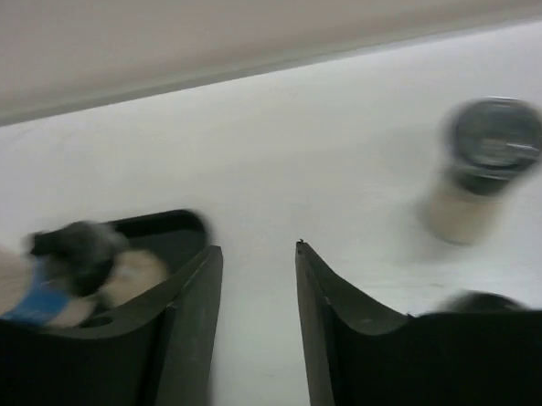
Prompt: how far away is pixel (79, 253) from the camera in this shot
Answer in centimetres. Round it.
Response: 29 centimetres

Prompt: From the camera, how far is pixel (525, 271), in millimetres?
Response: 305 millimetres

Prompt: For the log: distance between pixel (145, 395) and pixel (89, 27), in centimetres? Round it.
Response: 51 centimetres

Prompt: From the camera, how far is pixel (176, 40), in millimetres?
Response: 464 millimetres

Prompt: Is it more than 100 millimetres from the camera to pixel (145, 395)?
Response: no

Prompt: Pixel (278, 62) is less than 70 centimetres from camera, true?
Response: yes

